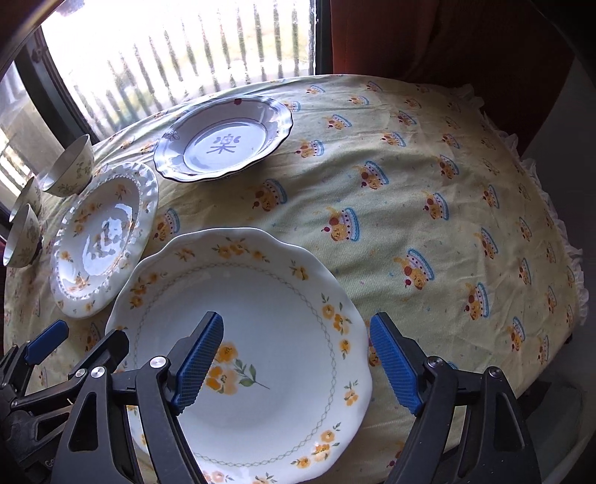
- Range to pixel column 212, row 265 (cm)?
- approx. 18.1 centimeters
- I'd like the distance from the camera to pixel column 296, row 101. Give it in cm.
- approx. 30.9 centimeters
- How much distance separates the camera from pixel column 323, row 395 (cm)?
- approx. 14.2 centimeters
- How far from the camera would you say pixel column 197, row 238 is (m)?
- approx. 0.173 meters
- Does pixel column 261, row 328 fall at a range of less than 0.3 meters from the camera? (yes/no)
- yes
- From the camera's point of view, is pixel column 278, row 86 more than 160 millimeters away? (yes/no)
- yes
